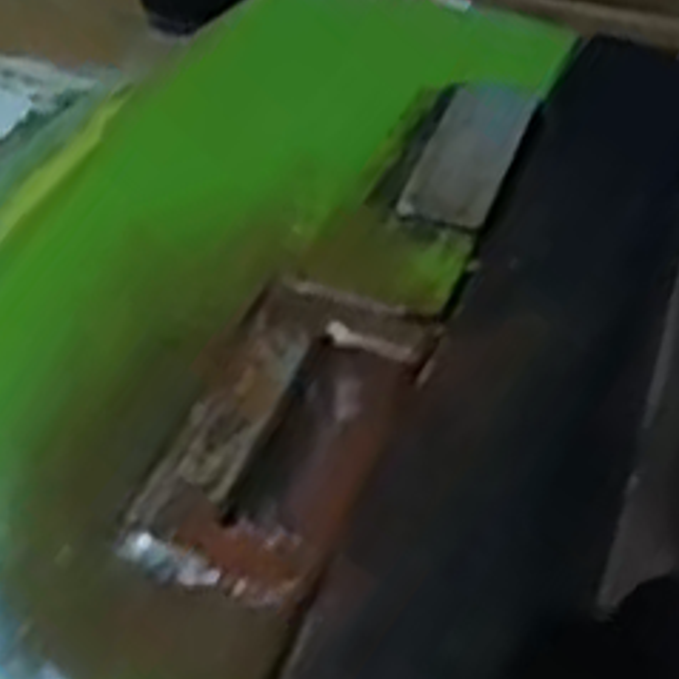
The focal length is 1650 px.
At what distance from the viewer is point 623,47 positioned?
0.77m

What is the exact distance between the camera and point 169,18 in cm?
83.3

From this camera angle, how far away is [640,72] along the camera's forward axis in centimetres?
77.4

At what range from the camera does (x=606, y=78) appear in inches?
30.57

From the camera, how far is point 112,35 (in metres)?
0.83

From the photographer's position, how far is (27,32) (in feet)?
2.71

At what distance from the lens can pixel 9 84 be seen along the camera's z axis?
0.78 metres
